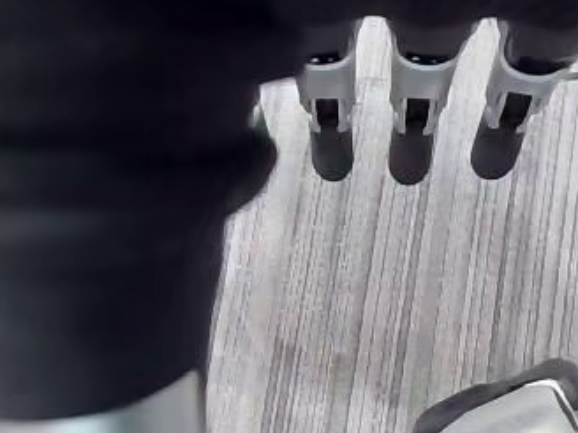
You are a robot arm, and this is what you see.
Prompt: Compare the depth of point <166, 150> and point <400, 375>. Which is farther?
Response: point <400, 375>

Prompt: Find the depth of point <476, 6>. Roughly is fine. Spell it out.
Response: seven centimetres

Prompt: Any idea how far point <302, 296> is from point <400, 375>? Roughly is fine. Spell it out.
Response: fifteen centimetres

